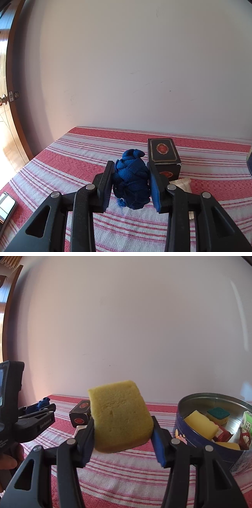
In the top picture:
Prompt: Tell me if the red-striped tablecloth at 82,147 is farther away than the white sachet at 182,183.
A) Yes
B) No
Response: A

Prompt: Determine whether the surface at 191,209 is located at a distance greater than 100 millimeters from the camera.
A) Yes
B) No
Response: B

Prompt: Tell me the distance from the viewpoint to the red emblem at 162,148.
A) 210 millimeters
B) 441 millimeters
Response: A

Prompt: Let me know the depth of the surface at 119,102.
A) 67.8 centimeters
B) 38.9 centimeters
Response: B

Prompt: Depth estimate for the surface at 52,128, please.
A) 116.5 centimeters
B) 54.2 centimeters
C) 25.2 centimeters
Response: B

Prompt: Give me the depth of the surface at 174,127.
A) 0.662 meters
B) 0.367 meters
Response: B

